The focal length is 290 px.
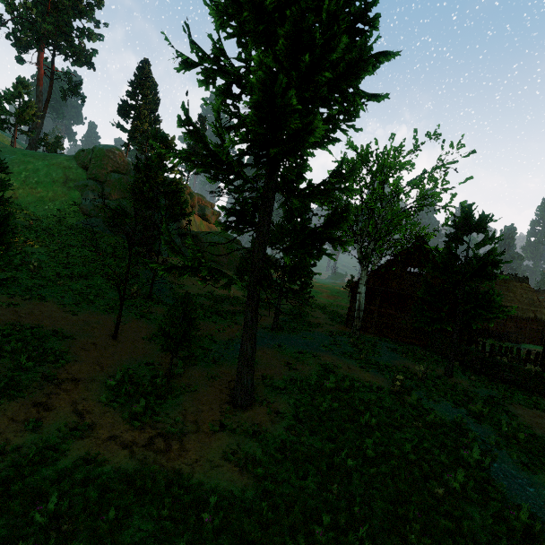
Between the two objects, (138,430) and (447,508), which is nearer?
(447,508)

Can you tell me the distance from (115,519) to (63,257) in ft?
64.5

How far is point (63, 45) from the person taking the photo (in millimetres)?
43590

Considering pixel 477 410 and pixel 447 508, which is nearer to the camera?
pixel 447 508

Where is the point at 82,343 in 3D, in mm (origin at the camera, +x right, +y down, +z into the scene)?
(-8499, 3173, 12871)

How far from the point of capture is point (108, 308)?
17.1 metres

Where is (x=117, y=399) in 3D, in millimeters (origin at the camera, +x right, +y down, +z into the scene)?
(-5202, 4263, 9742)

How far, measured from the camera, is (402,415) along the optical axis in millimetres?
10680

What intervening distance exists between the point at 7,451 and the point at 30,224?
2255 centimetres

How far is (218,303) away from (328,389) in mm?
13567

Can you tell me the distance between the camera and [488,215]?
566 inches

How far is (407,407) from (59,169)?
1640 inches

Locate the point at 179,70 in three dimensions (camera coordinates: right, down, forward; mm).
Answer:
(-3156, -6886, 9635)

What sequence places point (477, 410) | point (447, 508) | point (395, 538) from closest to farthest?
point (395, 538)
point (447, 508)
point (477, 410)

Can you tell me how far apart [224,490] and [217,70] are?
13.1 metres

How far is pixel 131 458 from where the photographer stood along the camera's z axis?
766cm

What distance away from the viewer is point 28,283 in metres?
16.6

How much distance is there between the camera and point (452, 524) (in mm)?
6694

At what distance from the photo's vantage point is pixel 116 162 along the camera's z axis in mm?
34722

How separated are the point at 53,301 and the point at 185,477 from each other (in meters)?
13.9

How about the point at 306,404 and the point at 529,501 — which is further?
the point at 306,404

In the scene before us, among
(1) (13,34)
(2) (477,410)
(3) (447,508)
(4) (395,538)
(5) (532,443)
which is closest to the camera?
(4) (395,538)

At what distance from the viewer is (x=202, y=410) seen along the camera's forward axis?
407 inches
